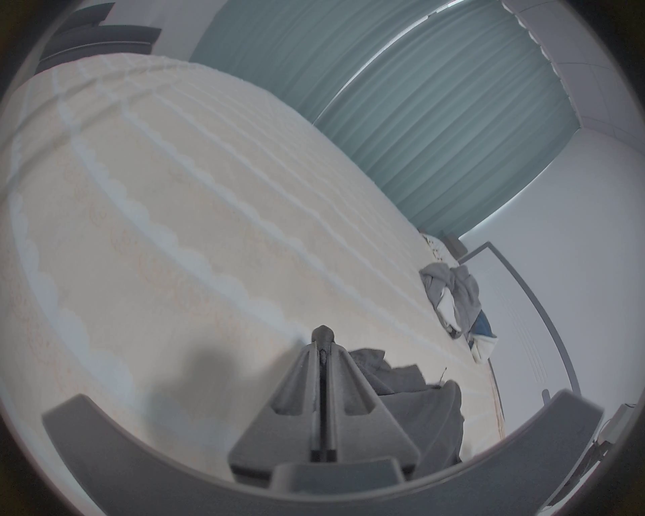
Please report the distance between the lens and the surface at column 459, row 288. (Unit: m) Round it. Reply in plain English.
The surface at column 459, row 288 has a depth from the camera of 0.41 m.

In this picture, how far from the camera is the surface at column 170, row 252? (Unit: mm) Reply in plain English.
The surface at column 170, row 252 has a depth from the camera of 86 mm.

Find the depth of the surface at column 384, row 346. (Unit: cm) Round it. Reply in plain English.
In camera coordinates, the surface at column 384, row 346 has a depth of 17 cm.

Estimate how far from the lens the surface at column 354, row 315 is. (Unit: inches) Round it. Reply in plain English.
Relative to the camera, the surface at column 354, row 315 sits at a depth of 7 in.

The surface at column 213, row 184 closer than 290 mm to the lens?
Yes

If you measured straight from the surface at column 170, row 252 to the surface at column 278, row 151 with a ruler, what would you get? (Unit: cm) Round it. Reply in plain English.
The surface at column 278, row 151 lies at a distance from the surface at column 170, row 252 of about 28 cm.

